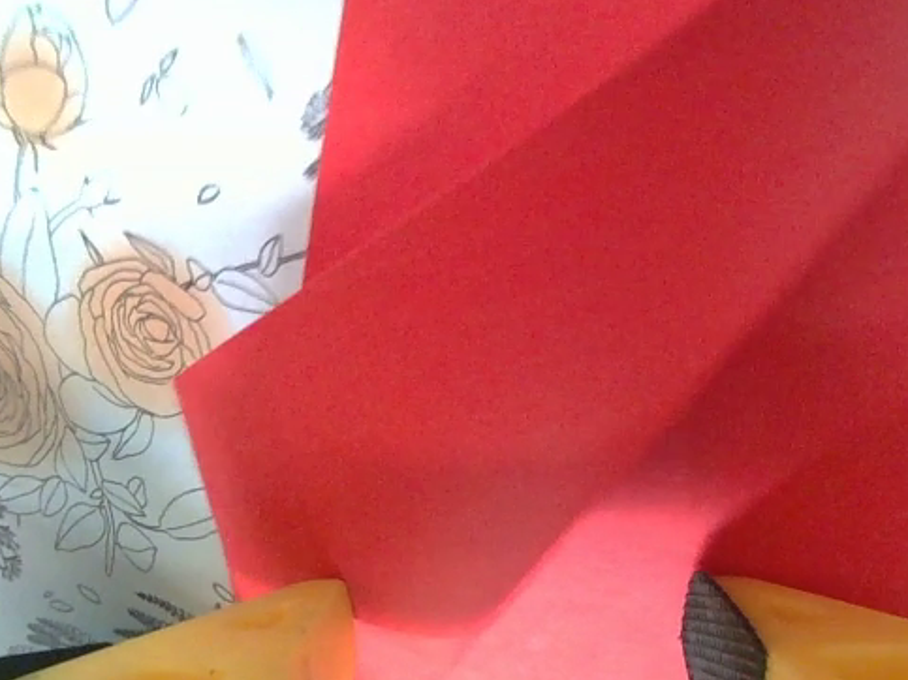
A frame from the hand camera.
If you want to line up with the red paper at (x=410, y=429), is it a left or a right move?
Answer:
left
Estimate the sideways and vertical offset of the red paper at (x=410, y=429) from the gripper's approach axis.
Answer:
left: 1.5 centimetres / up: 2.2 centimetres
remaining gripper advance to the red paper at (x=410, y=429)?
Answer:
0.9 centimetres
